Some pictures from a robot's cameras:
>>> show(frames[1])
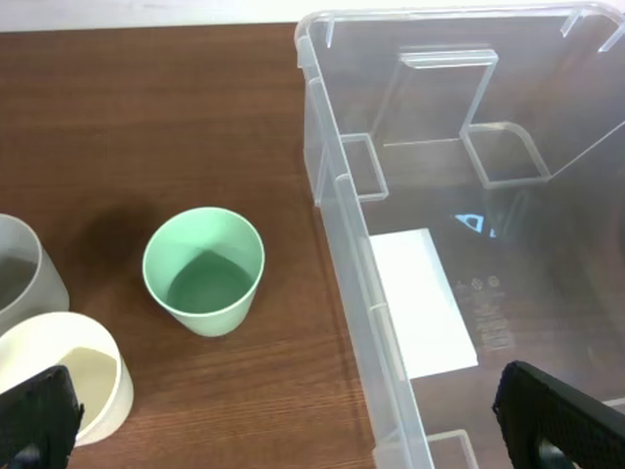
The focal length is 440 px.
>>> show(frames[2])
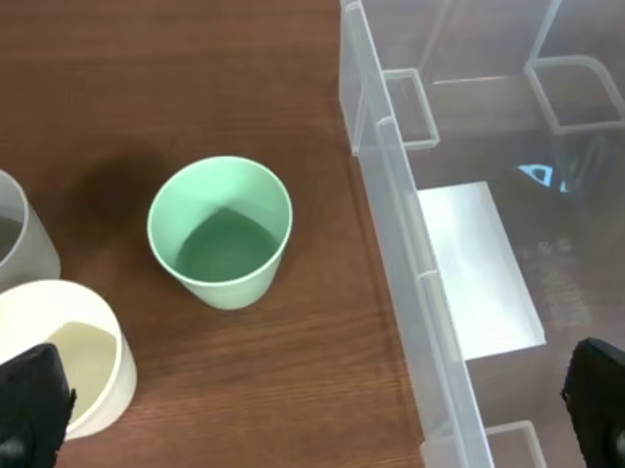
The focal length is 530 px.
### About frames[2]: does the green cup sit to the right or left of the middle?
Left

